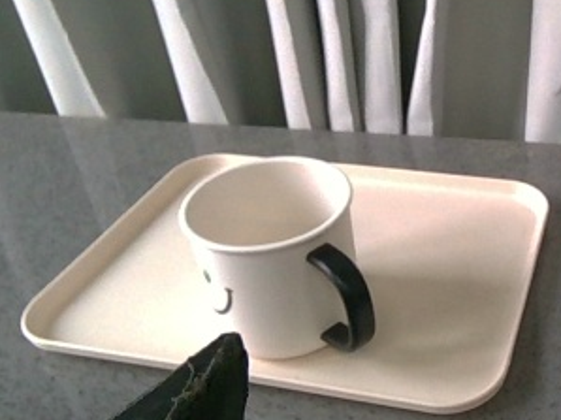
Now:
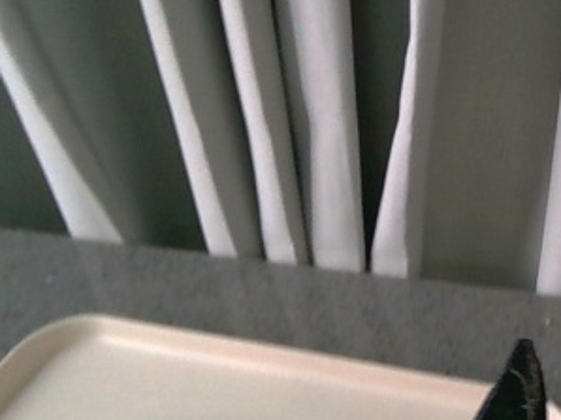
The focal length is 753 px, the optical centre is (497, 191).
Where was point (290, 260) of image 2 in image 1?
[349, 128]
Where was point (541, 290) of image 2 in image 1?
[527, 139]
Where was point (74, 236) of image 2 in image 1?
[192, 122]
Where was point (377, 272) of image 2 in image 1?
[411, 133]
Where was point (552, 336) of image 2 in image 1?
[534, 162]
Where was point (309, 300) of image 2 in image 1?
[364, 149]
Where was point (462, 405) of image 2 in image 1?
[472, 193]
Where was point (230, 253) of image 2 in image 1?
[306, 125]
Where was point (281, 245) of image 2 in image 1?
[342, 117]
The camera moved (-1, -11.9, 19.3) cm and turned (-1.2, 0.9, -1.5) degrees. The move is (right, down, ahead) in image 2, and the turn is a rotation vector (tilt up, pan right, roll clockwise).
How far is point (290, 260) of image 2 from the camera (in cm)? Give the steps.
In image 1: (349, 128)
Lens distortion: small
Corrected for the turn = (349, 128) rotated by (1.2, -0.9, 1.5) degrees = (338, 108)
Disparity in y = 108 - 260 = -152 px
Pixels from centre = 108 - 191 = -83 px
Depth = (focal length * move down - pixels from centre * move ahead) / disparity = (753 * (-11.9) - (-83) * 19.3) / (-152) = (-8960.7 - (-1601.9)) / (-152) = -7358.8 / (-152) = 48.4 cm
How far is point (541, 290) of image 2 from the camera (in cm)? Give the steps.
In image 1: (527, 139)
Lens distortion: small
Corrected for the turn = (527, 139) rotated by (1.2, -0.9, 1.5) degrees = (517, 124)
Disparity in y = 124 - 290 = -166 px
Pixels from centre = 124 - 191 = -67 px
Depth = (focal length * move down - pixels from centre * move ahead) / disparity = (753 * (-11.9) - (-67) * 19.3) / (-166) = (-8960.7 - (-1293.1)) / (-166) = -7667.6 / (-166) = 46.2 cm
